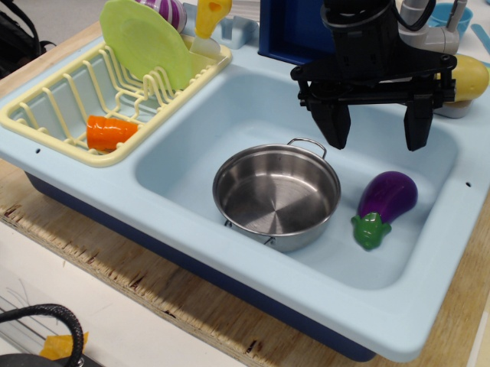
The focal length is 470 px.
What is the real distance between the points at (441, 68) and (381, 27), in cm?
4.4
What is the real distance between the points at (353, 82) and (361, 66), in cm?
1.3
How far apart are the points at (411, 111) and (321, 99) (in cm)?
5.8
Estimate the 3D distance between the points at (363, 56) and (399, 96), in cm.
4.2
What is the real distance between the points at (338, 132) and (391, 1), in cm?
10.4
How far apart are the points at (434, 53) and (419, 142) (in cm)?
6.1
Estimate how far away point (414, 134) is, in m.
0.309
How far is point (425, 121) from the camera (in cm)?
29.7
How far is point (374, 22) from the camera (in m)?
0.251
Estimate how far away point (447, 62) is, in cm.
27.3
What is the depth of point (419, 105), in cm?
28.7
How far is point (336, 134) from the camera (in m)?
0.336
